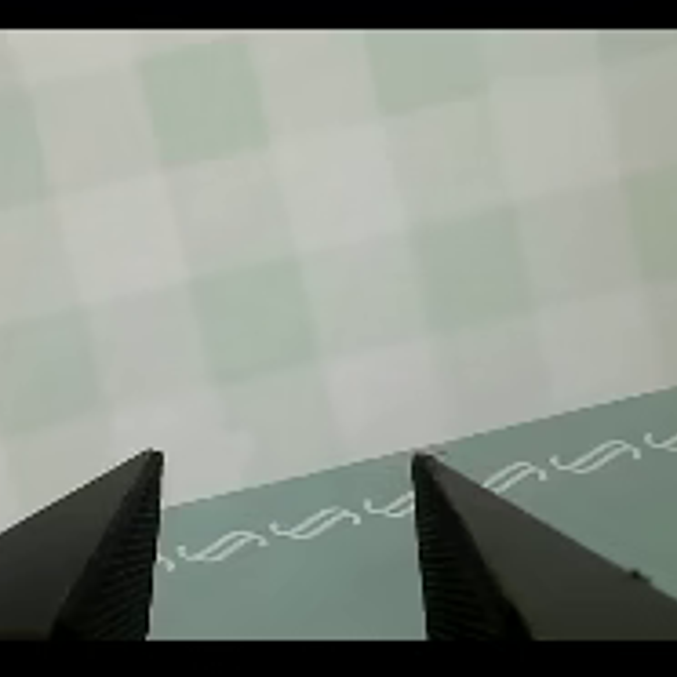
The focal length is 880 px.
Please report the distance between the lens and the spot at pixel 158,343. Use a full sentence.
The spot at pixel 158,343 lies at roughly 12.0 inches from the camera.

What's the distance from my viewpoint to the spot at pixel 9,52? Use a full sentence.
The spot at pixel 9,52 is at a depth of 11.5 inches.

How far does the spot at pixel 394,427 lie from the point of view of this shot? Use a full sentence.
Along the camera's viewing axis, the spot at pixel 394,427 is 12.3 inches out.

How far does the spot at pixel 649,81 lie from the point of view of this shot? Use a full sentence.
Along the camera's viewing axis, the spot at pixel 649,81 is 12.1 inches out.

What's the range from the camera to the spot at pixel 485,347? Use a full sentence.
The distance between the lens and the spot at pixel 485,347 is 12.3 inches.

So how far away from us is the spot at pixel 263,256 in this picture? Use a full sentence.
The spot at pixel 263,256 lies at roughly 12.0 inches from the camera.

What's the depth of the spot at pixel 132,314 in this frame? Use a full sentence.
Relative to the camera, the spot at pixel 132,314 sits at a depth of 11.9 inches.

